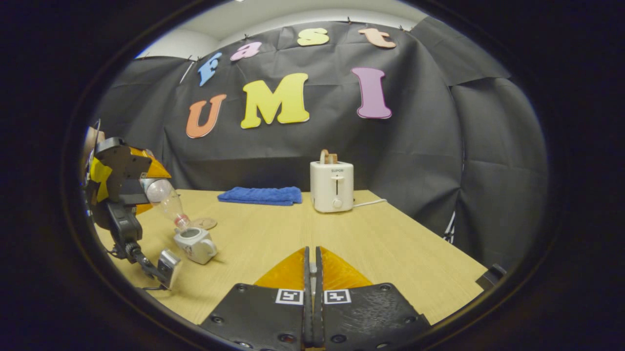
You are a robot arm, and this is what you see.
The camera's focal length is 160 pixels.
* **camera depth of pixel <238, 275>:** 186 millimetres
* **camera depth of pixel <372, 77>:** 527 millimetres
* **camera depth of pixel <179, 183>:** 764 millimetres
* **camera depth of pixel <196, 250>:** 178 millimetres
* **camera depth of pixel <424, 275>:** 157 millimetres
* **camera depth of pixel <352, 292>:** 63 millimetres
